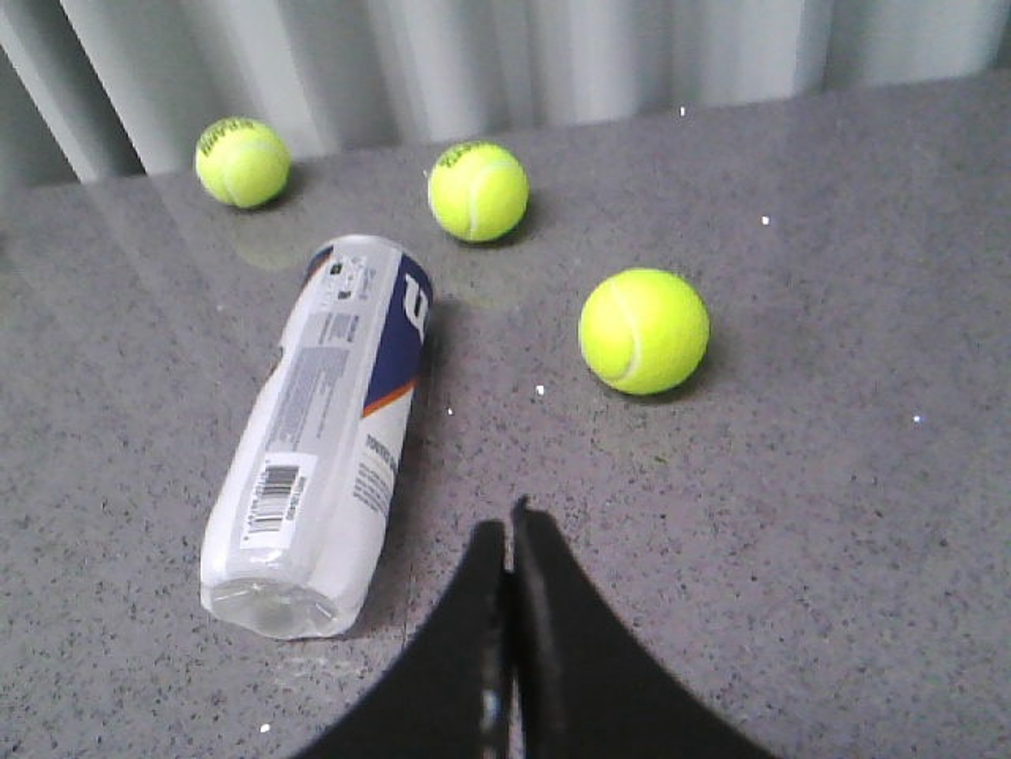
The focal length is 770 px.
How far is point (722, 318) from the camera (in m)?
0.447
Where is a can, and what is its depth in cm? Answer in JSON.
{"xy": [296, 525], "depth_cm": 30.9}
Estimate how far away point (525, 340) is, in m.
0.459
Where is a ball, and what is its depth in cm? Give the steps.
Pixel: (643, 320)
Opposite edges: (578, 332), (708, 332)
Apparent size = 708 - 578 = 130 px
Real size ≈ 6.5 cm
Depth = focal length × real size / apparent size = 770 × 6.5 / 130 = 38.5 cm
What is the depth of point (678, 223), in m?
0.520
